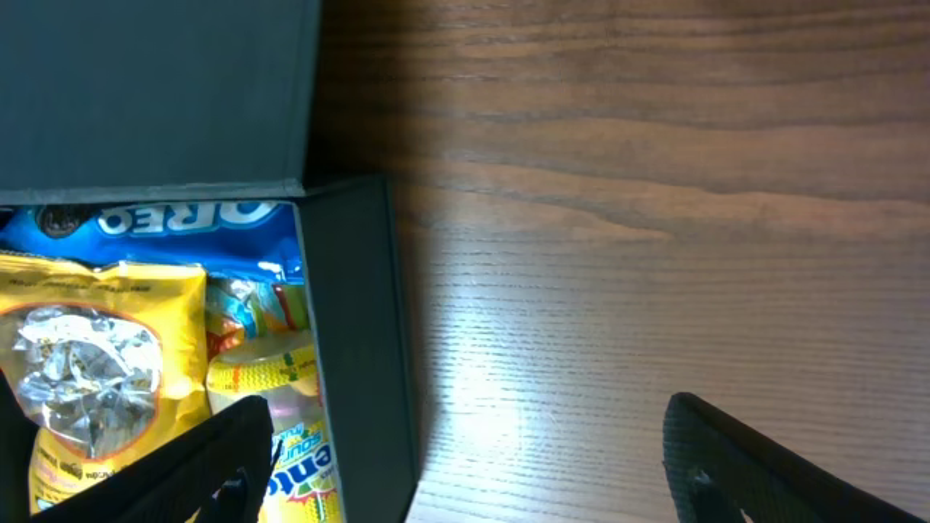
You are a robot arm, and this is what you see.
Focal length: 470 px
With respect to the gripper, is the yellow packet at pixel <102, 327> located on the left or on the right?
left
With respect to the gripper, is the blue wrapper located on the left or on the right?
left
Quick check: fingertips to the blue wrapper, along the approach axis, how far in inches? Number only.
4.4
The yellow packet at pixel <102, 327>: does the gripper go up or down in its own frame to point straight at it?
down
